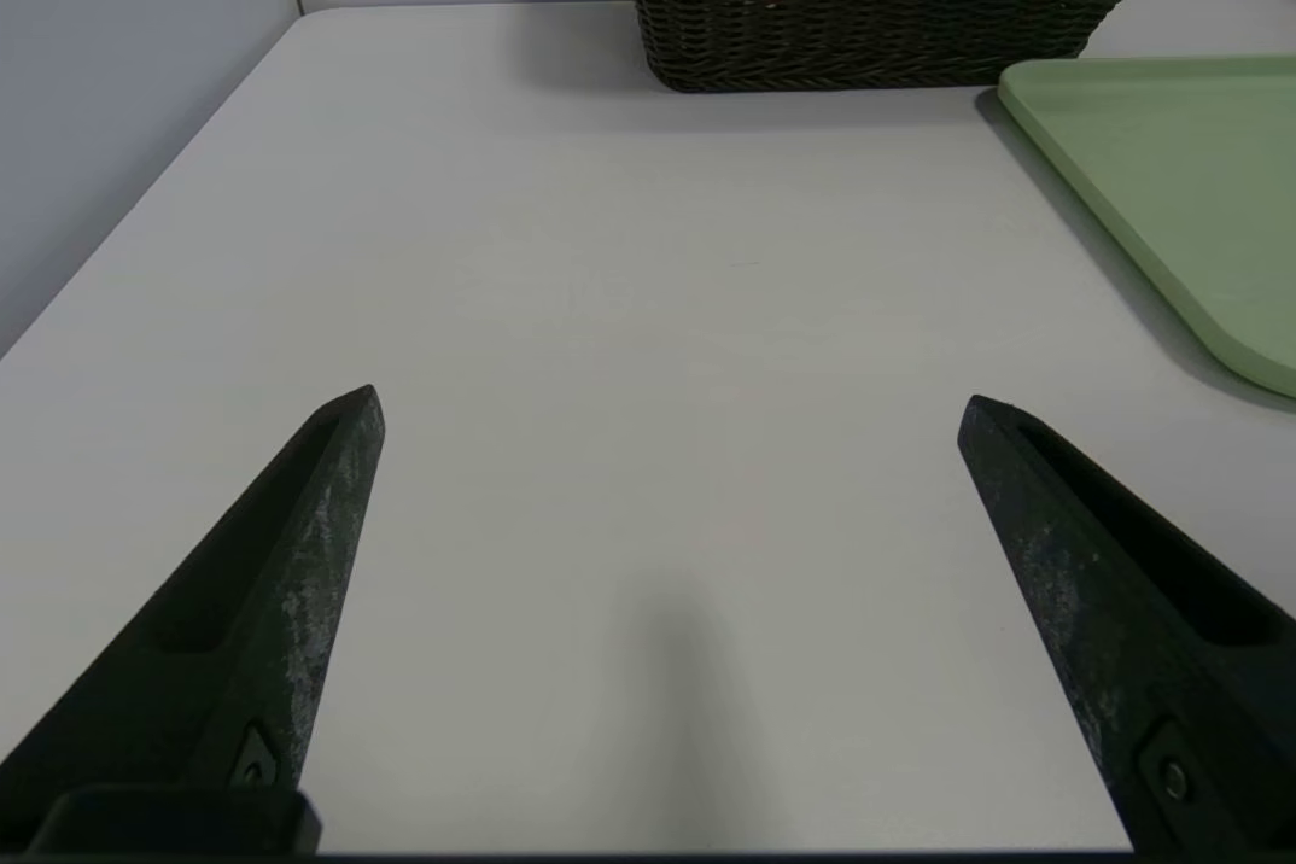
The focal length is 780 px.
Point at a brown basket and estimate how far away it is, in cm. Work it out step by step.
Position in the image: (863, 50)
Edges: (643, 47), (1085, 47)
Size in the image = 1085 - 643 = 442 px
Actual size ≈ 23.7 cm
Depth = focal length × actual size / size in the image = 780 × 23.7 / 442 = 41.8 cm
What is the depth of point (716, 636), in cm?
19.1
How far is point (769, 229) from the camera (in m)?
0.325
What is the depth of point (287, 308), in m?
0.292
